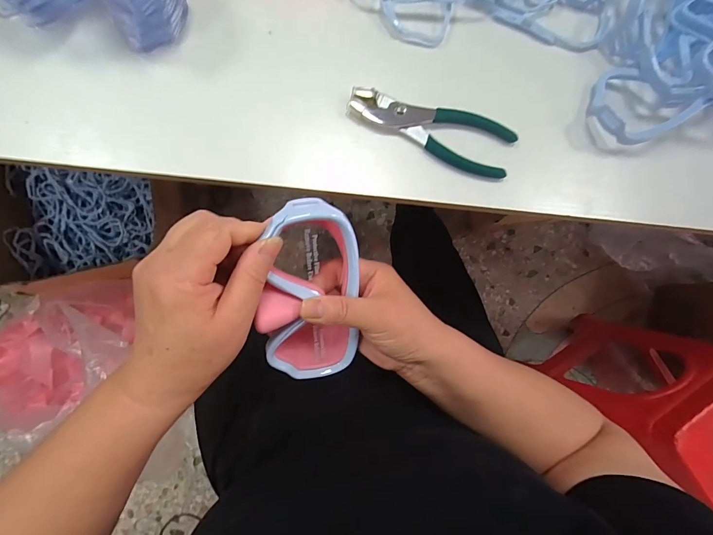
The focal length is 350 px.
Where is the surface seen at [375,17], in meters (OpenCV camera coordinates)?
(0.018, -0.235, 0.332)

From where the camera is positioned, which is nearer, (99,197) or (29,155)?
(29,155)

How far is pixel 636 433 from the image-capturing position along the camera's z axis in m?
0.706

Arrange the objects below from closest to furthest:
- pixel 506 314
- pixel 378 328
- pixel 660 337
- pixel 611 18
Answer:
1. pixel 378 328
2. pixel 611 18
3. pixel 660 337
4. pixel 506 314

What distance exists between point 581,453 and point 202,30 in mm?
490

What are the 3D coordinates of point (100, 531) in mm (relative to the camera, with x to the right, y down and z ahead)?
(-170, 176, 235)

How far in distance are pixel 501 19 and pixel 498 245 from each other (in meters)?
0.896

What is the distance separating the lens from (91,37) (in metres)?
0.300

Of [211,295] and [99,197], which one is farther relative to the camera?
[99,197]

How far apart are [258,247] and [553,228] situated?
1179 mm

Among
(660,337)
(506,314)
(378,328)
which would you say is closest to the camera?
(378,328)

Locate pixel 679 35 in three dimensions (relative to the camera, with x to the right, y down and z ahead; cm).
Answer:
(30.0, -21.5, 32.9)

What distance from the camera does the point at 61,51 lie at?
0.972ft

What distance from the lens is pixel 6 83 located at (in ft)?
0.943

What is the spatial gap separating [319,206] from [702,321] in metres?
1.344

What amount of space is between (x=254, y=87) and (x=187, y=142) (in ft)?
0.264

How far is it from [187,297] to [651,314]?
156.4 centimetres

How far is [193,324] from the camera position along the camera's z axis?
0.651 feet

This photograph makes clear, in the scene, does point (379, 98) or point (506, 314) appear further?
point (506, 314)

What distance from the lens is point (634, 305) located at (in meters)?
1.189

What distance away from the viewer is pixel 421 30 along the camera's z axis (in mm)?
333

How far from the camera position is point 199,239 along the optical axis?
20.3cm

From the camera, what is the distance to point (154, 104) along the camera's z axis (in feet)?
0.995
